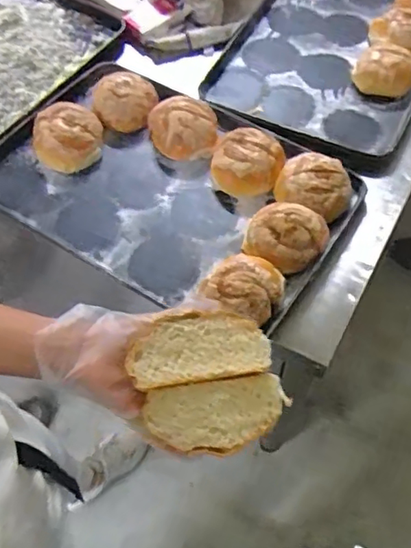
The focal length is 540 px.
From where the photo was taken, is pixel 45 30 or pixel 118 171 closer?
pixel 118 171

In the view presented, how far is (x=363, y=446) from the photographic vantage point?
4.468 ft

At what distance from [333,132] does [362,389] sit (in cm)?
77.4

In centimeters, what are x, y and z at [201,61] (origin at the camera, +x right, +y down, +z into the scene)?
(-0.8, -43.6, 111.8)

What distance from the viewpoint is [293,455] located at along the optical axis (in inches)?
54.49

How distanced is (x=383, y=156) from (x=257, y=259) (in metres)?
0.317

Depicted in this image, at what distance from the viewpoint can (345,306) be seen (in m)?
0.800

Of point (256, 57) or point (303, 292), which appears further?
point (256, 57)

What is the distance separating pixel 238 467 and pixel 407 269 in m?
0.785

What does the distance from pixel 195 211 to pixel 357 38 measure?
0.545 m

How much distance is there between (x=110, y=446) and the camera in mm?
1342

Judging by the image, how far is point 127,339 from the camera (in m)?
0.503

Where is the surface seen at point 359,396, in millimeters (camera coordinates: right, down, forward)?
(422, 336, 1456)

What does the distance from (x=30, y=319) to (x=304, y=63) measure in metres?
0.834

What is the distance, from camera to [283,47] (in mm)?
1115

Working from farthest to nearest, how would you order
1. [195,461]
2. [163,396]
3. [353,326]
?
[353,326]
[195,461]
[163,396]

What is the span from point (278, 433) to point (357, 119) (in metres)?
0.819

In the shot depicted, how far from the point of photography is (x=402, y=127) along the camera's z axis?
99.1 cm

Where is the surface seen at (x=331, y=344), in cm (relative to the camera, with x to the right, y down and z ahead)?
(18.2, 10.3, 77.6)

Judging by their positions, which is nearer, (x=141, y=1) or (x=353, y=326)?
(x=141, y=1)

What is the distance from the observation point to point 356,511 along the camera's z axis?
1309 millimetres

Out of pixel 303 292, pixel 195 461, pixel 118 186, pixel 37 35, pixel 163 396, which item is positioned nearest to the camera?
pixel 163 396

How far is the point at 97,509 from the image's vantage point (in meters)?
1.355
